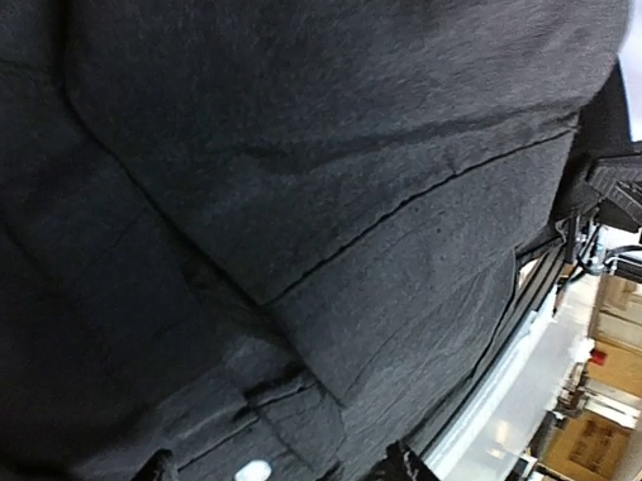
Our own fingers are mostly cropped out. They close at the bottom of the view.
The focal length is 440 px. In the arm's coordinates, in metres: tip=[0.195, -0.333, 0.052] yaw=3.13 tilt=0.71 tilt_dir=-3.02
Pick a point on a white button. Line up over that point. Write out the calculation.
White button: pixel (256, 471)
Spot straight below the gripper: (216, 410)
Gap right in the image ≈ 0.011 m
Gap up in the image ≈ -0.035 m
Image right, in the arm's axes = (cos(yaw), sin(yaw)) = (cos(3.13), sin(3.13)) = (-1.000, 0.012)
Image up, in the arm's axes = (-sin(yaw), cos(yaw)) = (-0.012, -1.000)
Move = gap right × image right + gap up × image up = 0.011 × (-1.000, 0.012) + (-0.035) × (-0.012, -1.000) = (-0.011, 0.035) m
Goal = tip + move = (0.195, -0.333) + (-0.011, 0.035) = (0.184, -0.298) m
Length of the move = √((-0.011)² + 0.035²) = 0.037 m
Lined up before moving (within 0.02 m)? 0.037 ≥ 0.02, so no
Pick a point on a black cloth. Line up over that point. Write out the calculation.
Black cloth: pixel (214, 191)
Spot straight below the gripper: (216, 410)
Gap right in the image ≈ 0.004 m
Gap up in the image ≈ 0.060 m
Image right, in the arm's axes = (cos(yaw), sin(yaw)) = (cos(3.13), sin(3.13)) = (-1.000, 0.012)
Image up, in the arm's axes = (-sin(yaw), cos(yaw)) = (-0.012, -1.000)
Move = gap right × image right + gap up × image up = 0.004 × (-1.000, 0.012) + 0.060 × (-0.012, -1.000) = (-0.005, -0.060) m
Goal = tip + move = (0.195, -0.333) + (-0.005, -0.060) = (0.190, -0.393) m
Length of the move = √((-0.005)² + (-0.060)²) = 0.060 m
Lined up before moving (within 0.02 m)? 0.060 ≥ 0.02, so no
